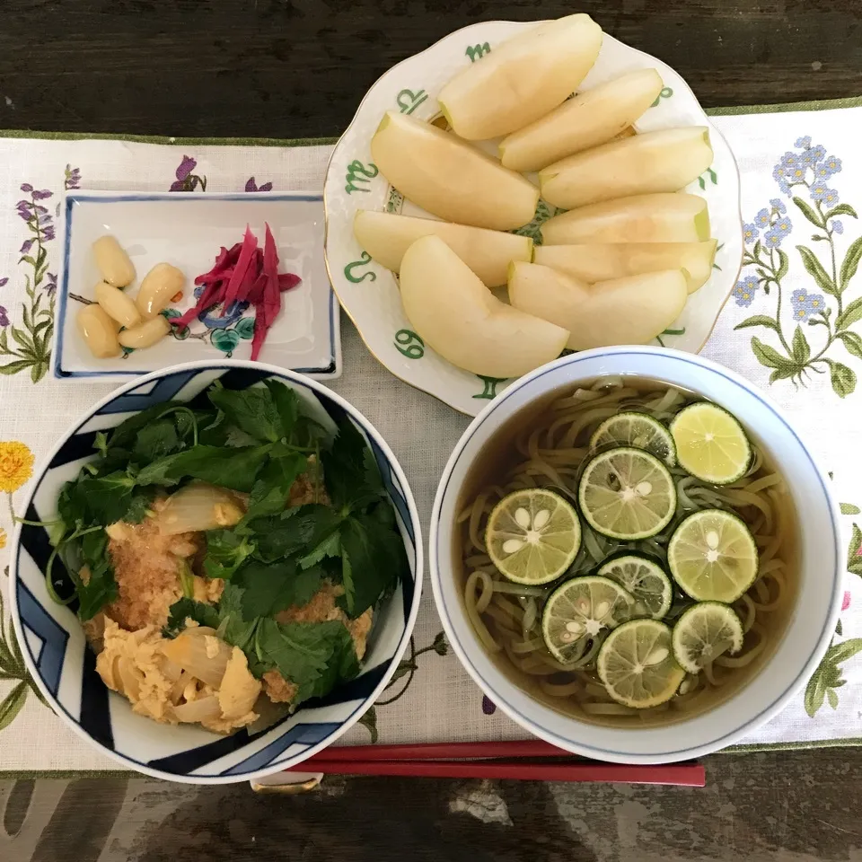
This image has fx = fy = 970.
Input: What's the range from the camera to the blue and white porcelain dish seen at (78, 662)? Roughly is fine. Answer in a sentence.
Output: The camera is 36 centimeters from the blue and white porcelain dish seen at (78, 662).
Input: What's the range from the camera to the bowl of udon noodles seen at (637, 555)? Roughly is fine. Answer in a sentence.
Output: The camera is 39 centimeters from the bowl of udon noodles seen at (637, 555).
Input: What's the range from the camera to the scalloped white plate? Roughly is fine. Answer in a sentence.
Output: The camera is 44 centimeters from the scalloped white plate.
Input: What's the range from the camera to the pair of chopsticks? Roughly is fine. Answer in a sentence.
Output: The camera is 41 centimeters from the pair of chopsticks.
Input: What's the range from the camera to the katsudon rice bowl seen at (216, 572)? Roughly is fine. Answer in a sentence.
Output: The camera is 35 centimeters from the katsudon rice bowl seen at (216, 572).
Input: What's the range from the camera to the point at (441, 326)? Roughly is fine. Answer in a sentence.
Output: The camera is 41 centimeters from the point at (441, 326).
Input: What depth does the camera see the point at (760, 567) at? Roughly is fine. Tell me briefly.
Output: Roughly 39 centimeters.
